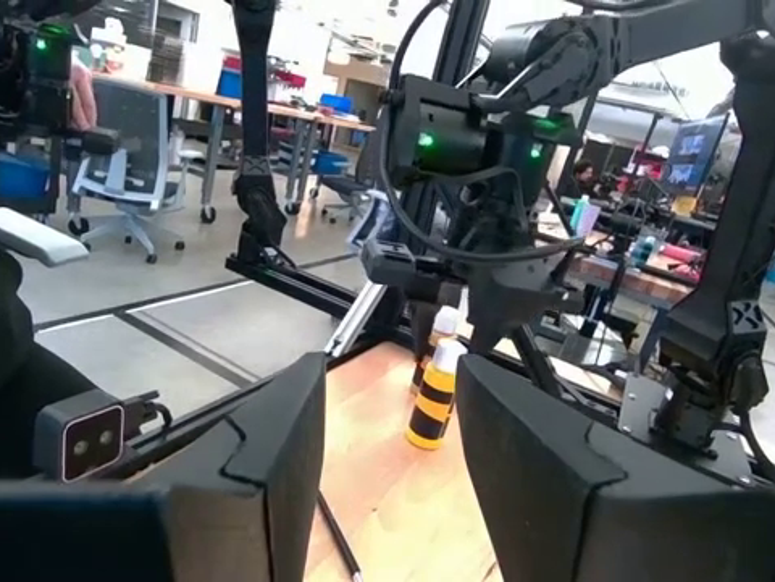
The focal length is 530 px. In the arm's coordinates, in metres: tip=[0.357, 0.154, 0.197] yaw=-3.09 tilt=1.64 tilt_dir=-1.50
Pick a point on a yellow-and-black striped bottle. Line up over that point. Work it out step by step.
Yellow-and-black striped bottle: pixel (435, 393)
Going straight down, the gripper lands: below the picture
Error right in the picture ≈ 0.099 m
Error up in the picture ≈ 0.317 m
Picture right, in the arm's axes = (cos(yaw), sin(yaw)) = (cos(-3.09), sin(-3.09)) = (-0.999, -0.052)
Picture up, in the arm's axes = (-sin(yaw), cos(yaw)) = (0.052, -0.999)
Move = error right × picture right + error up × picture up = 0.099 × (-0.999, -0.052) + 0.317 × (0.052, -0.999) = (-0.082, -0.322) m
New position = tip + move = (0.357, 0.154) + (-0.082, -0.322) = (0.275, -0.168) m
Distance to move = √((-0.082)² + (-0.322)²) = 0.332 m
Lined up before moving (within 0.02 m)? 0.332 ≥ 0.02, so no
